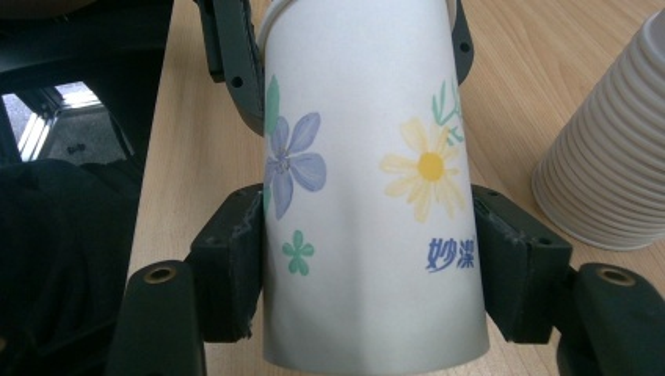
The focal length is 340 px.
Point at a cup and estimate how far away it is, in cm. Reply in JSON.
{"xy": [369, 195], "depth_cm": 6.9}
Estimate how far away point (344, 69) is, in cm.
7.3
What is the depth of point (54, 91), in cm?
128.4
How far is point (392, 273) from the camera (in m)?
0.067
